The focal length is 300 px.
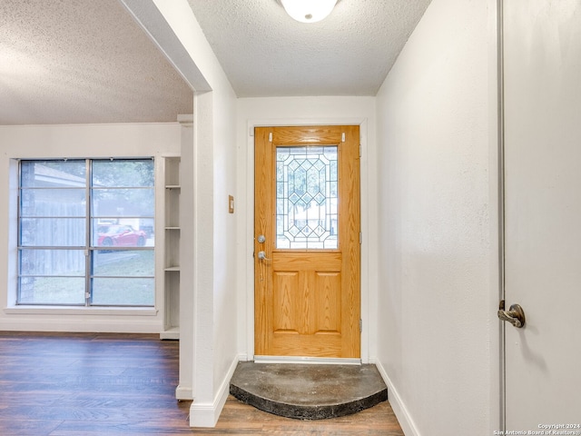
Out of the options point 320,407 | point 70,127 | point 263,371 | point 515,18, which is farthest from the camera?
point 70,127

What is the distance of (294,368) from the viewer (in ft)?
8.11

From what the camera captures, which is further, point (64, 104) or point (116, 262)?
point (116, 262)

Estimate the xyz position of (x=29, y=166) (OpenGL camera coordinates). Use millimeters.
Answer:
(-3293, 647, -3775)

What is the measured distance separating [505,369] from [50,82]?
353 centimetres

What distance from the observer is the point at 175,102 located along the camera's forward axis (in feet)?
9.81

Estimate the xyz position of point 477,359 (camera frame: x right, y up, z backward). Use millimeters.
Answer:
(691, -520, -1103)

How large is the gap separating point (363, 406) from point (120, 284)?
10.3 ft

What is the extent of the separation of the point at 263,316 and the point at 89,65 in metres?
2.41

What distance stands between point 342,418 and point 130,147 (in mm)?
3540

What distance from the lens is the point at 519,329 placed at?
920 millimetres

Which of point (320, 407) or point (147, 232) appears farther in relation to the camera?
point (147, 232)

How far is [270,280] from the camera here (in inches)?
104

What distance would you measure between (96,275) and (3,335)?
3.79ft

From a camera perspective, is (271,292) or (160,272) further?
(160,272)

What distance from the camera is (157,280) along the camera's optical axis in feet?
11.6

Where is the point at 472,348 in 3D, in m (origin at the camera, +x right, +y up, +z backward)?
(0.69, -0.49, -1.13)

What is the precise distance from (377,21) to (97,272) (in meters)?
3.98

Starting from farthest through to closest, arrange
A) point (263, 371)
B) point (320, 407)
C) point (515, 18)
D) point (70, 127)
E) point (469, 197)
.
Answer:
point (70, 127) → point (263, 371) → point (320, 407) → point (469, 197) → point (515, 18)

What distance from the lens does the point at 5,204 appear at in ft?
12.0

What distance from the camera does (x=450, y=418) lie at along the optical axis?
50.5 inches

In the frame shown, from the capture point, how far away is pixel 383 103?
7.72ft

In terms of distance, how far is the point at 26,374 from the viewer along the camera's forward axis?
8.39 feet
